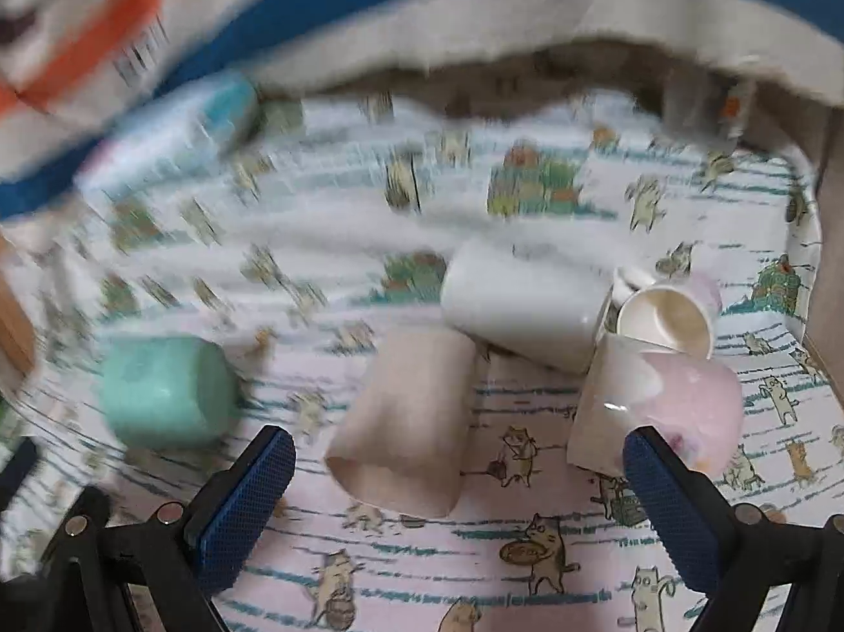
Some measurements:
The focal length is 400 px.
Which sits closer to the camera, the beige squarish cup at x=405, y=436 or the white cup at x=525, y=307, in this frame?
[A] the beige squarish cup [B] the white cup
A
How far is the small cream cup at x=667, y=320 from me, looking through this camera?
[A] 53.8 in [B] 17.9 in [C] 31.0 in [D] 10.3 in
D
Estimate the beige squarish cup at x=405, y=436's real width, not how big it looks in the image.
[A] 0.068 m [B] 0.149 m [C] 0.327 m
A
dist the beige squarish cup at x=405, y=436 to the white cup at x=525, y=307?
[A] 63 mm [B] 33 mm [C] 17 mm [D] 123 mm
D
